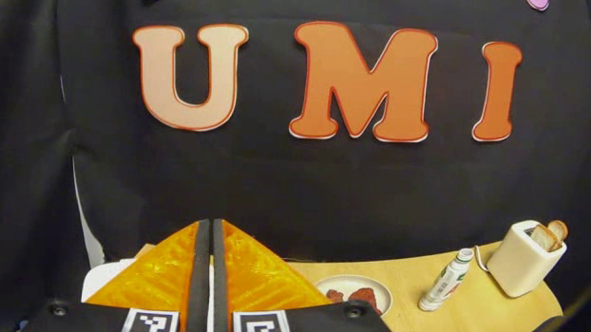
the spot at pixel (331, 310) depth from viewpoint (cm)	8
distance camera to the spot at pixel (389, 287) (cm)	70
the spot at pixel (196, 67) z distance from camera (cm)	70
range the spot at pixel (35, 209) to the spot at pixel (331, 310) (cm)	96
measured distance the spot at pixel (389, 287) to the spot at pixel (444, 60) (cm)	64
measured depth of the spot at pixel (444, 60) (cm)	65
